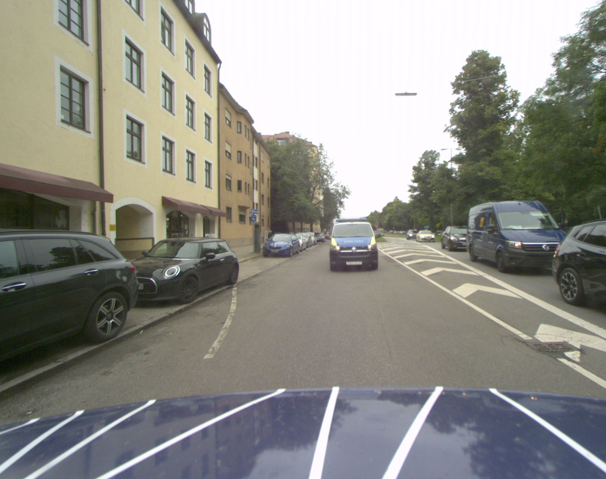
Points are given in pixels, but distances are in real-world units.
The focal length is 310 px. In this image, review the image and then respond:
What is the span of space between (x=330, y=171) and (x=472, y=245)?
4130 centimetres

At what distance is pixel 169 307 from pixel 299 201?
114 ft

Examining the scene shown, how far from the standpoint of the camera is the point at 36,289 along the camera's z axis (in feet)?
12.8

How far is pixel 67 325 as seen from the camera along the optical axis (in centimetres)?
418

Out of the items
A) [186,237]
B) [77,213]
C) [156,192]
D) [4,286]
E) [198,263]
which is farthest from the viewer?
[186,237]

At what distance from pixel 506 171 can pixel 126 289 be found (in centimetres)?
3505

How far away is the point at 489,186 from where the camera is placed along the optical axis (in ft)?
98.4

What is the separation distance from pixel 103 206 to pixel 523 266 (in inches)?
592

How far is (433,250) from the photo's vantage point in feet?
67.9

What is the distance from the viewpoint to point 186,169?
811 inches

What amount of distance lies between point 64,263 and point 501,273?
11024 mm

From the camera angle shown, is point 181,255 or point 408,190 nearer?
point 181,255

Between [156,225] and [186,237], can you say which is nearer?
[156,225]

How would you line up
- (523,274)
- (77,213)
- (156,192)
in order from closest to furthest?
(523,274)
(77,213)
(156,192)

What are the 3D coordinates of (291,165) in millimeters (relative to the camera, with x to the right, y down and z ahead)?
(-1575, -12411, 51323)

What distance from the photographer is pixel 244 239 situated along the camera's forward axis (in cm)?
3155

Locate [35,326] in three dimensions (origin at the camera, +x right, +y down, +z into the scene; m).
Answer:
(-2.98, 0.97, 3.85)

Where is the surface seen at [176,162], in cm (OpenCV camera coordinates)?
(-698, -440, 1818)

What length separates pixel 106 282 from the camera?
16.3 ft

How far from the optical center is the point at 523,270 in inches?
343

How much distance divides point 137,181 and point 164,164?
309 centimetres

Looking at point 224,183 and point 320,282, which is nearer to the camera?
point 320,282

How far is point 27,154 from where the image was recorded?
9.80 m
